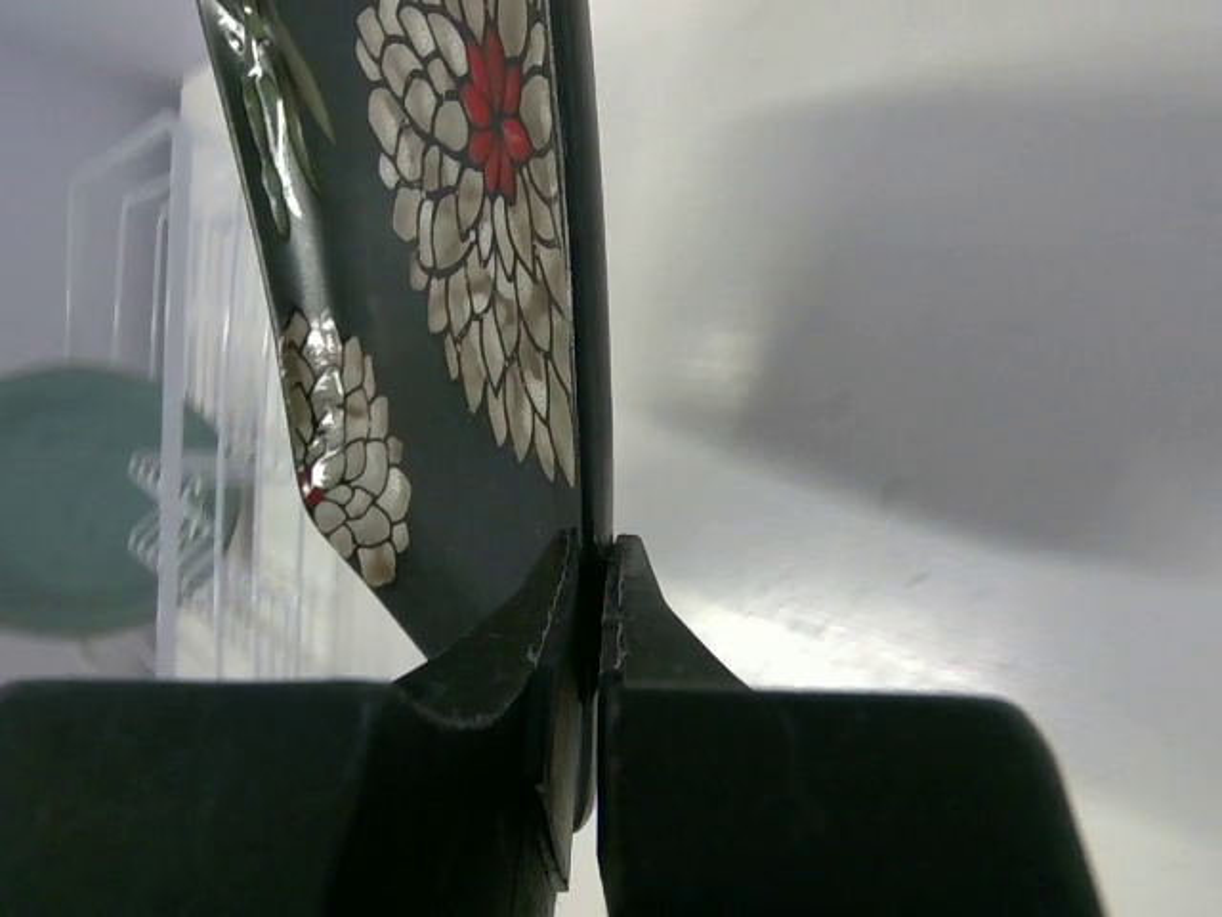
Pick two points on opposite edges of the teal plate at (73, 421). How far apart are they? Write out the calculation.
Physical size ≈ 20.2 cm
Edge pixels: (81, 367), (81, 633)
Size in the image = 633 − 367 = 266 px
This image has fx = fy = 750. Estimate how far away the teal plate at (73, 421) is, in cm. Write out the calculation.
Depth = focal length × physical size / size in the image = 750 × 20.2 / 266 = 57.0 cm
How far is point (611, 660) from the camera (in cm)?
8.4
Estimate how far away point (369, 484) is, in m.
0.249
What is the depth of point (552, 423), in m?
0.165
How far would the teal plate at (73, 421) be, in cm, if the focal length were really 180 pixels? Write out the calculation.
Depth = focal length × physical size / size in the image = 180 × 20.2 / 266 = 13.7 cm
